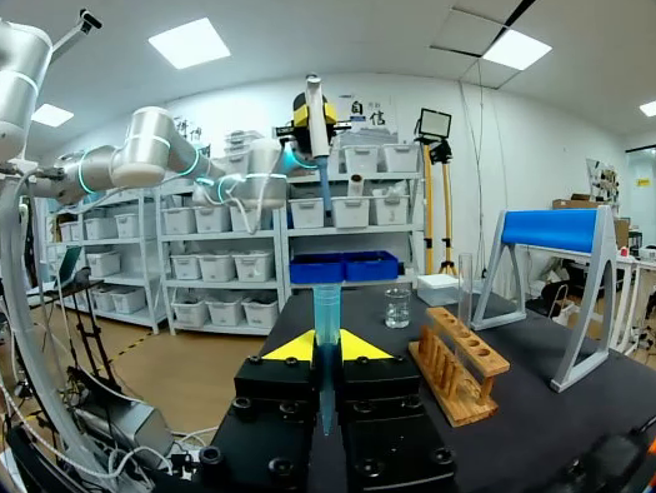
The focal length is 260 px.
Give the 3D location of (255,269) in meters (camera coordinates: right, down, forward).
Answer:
(-0.587, 0.189, 2.082)

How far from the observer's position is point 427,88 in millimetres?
2404

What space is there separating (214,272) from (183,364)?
0.835 meters

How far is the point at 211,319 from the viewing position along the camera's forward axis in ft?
7.435

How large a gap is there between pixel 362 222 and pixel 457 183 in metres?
1.309

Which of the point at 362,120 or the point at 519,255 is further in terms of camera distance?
the point at 362,120

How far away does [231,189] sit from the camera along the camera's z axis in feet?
2.155

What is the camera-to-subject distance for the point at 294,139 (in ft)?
1.669

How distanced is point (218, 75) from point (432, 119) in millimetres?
2186

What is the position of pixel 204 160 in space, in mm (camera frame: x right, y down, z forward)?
(-400, -273, 753)

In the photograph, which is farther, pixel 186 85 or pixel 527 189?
pixel 527 189

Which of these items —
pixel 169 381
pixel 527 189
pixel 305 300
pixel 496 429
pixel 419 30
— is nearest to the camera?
pixel 496 429

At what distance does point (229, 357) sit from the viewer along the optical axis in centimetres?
184.2

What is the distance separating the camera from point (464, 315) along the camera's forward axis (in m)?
0.334

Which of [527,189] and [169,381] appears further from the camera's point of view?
[527,189]

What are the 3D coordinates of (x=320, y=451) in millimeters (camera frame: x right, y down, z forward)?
(-9, 240, 240)

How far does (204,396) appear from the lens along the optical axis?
1.316 metres

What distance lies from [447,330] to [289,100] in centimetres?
272.6

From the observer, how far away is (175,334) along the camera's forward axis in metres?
2.159

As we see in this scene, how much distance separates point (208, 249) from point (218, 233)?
22.49 inches

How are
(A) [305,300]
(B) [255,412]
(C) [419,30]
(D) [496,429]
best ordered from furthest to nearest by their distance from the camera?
(C) [419,30] > (A) [305,300] > (D) [496,429] > (B) [255,412]

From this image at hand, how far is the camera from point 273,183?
595mm

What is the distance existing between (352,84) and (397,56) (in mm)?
586
